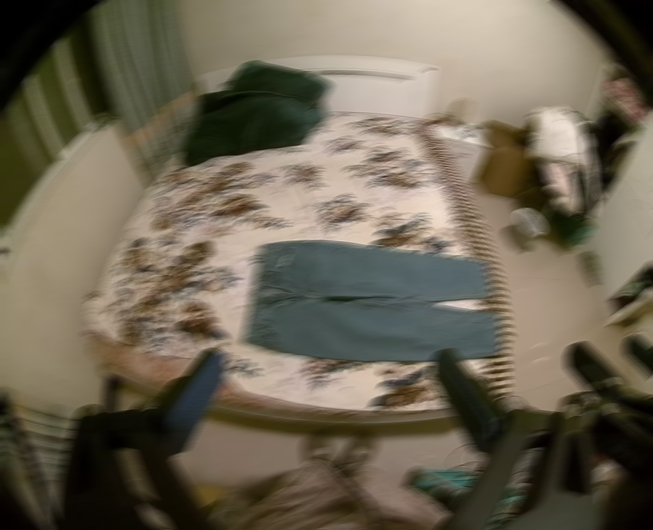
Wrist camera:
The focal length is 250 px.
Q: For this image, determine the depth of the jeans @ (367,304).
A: 2.4 feet
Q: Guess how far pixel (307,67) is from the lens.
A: 4.2 feet
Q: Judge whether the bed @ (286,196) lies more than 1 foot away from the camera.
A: yes
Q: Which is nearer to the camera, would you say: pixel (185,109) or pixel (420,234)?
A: pixel (420,234)
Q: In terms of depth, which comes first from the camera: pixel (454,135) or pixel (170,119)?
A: pixel (170,119)
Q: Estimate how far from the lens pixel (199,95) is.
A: 4.5 feet
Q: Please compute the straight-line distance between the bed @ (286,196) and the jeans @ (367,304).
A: 1.8 feet
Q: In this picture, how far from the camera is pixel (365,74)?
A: 4.3 feet
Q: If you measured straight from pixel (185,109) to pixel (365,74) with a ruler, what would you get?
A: 4.3 feet
